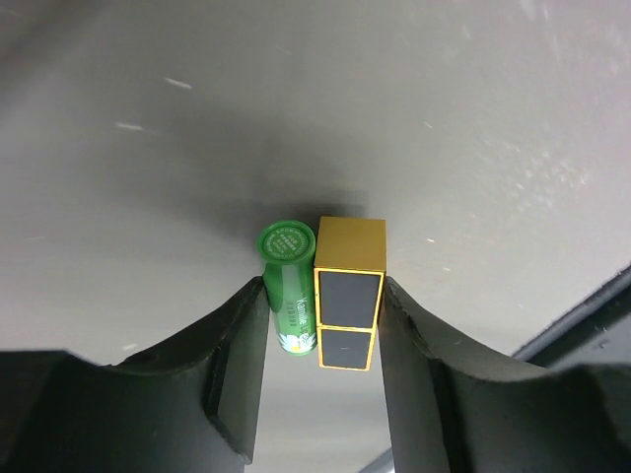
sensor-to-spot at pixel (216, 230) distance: 14.8 cm
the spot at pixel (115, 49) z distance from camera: 10.0 cm
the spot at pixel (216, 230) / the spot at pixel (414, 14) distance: 9.8 cm
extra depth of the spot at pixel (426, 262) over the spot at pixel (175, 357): 9.9 cm
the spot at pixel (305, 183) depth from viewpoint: 13.6 cm
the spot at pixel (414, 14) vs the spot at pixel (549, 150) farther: the spot at pixel (549, 150)
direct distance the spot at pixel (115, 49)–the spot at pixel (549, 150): 14.1 cm
